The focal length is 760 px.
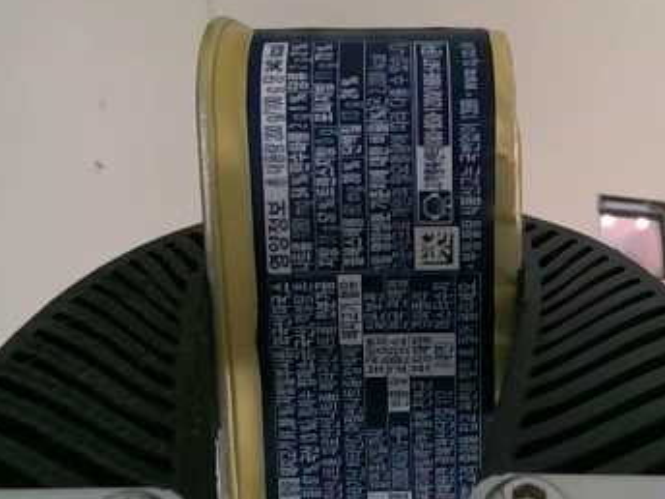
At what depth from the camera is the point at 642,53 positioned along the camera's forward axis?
19.72 inches

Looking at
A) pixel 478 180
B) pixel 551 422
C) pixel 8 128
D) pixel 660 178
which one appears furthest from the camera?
pixel 660 178

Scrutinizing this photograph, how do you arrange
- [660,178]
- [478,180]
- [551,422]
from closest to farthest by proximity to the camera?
[551,422], [478,180], [660,178]

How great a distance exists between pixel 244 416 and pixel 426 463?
29 millimetres

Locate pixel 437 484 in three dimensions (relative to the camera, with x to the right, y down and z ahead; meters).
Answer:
(0.017, 0.038, 0.121)

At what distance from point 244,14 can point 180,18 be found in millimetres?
35

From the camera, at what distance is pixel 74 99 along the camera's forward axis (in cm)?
40.7

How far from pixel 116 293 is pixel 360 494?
4.9cm

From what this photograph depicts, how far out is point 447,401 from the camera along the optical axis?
0.118m

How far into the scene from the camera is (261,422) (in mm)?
120

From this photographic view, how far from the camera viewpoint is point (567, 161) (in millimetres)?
472

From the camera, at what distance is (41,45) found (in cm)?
40.8

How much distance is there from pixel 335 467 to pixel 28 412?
0.160ft

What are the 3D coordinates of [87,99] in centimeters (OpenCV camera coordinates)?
(-12.7, -7.9, 40.9)

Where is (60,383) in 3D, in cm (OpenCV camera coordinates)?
(-3.3, 1.6, 9.7)

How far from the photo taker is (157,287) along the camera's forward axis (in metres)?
0.116

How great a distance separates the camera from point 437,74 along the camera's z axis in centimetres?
11.1

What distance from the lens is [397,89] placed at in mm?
112

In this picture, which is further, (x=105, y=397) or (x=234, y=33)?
(x=234, y=33)

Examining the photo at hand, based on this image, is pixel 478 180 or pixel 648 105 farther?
pixel 648 105

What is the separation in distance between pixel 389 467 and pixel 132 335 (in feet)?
0.148

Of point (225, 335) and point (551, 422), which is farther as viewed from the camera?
point (225, 335)

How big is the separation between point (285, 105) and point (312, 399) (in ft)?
0.148
